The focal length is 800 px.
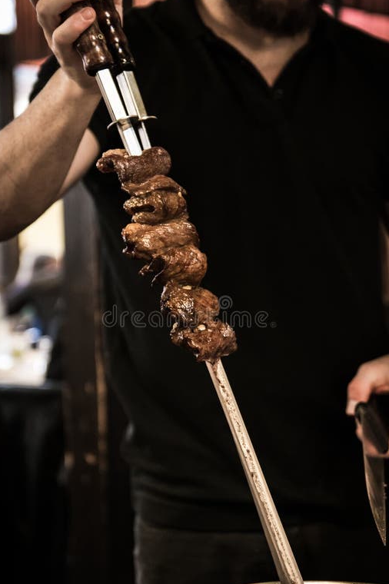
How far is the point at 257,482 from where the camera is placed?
0.78m

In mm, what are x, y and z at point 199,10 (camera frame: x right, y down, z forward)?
(9, -529, 1514)

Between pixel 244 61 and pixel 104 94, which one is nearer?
pixel 104 94

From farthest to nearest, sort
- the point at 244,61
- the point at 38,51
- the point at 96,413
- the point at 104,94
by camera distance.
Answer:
the point at 38,51
the point at 96,413
the point at 244,61
the point at 104,94

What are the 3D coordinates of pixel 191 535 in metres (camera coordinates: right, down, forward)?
(0.00, 0.41, 1.33)

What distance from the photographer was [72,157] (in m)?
1.17

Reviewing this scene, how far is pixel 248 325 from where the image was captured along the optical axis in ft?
4.42

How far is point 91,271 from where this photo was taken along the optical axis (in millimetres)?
2375

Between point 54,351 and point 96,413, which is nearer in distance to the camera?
point 96,413

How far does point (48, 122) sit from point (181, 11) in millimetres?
485

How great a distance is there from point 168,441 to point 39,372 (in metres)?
2.52

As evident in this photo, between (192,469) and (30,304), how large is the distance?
4.31 meters

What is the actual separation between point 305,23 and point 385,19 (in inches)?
130

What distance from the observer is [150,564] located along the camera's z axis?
4.50 ft

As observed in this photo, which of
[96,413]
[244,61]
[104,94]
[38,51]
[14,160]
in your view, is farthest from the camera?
[38,51]

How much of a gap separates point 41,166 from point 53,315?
403 cm

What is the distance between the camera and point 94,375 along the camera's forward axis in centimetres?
237

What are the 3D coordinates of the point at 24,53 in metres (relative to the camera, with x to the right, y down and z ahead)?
(-0.66, -0.92, 3.11)

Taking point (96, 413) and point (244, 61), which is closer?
point (244, 61)

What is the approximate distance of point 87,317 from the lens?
2.36 meters

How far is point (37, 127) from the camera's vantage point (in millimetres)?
1125

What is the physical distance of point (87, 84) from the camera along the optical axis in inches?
40.6

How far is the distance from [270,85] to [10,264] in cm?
543
